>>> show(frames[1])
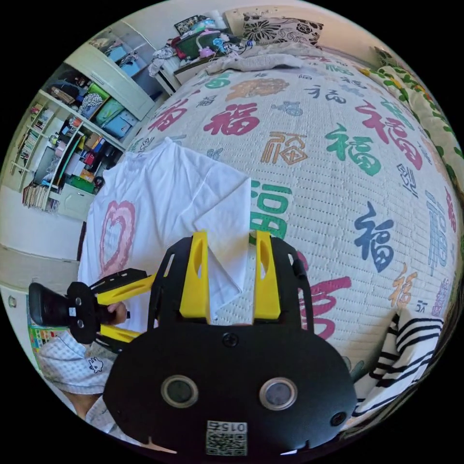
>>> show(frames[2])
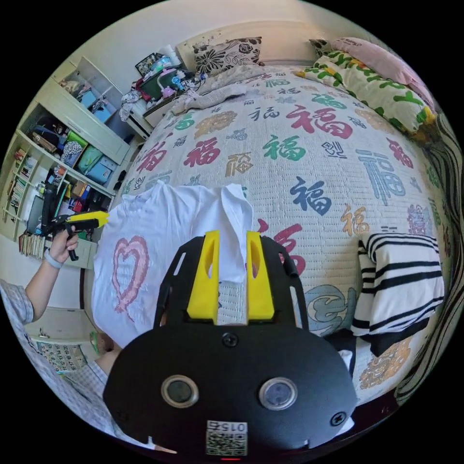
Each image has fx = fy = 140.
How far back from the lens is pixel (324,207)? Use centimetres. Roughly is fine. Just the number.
23
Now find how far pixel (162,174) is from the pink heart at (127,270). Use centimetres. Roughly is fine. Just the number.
36
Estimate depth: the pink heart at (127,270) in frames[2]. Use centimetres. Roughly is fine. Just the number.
36
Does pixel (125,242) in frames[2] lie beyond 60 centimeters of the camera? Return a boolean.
false
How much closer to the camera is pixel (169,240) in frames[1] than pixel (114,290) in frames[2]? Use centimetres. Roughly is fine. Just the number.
14
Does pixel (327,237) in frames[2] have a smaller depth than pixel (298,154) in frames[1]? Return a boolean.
false
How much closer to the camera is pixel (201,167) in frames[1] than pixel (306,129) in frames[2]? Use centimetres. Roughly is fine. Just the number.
5
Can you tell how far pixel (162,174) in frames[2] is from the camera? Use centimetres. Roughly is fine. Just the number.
43
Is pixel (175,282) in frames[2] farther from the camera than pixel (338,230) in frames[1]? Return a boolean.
false
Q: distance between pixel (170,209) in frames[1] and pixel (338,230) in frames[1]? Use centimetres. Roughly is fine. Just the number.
27
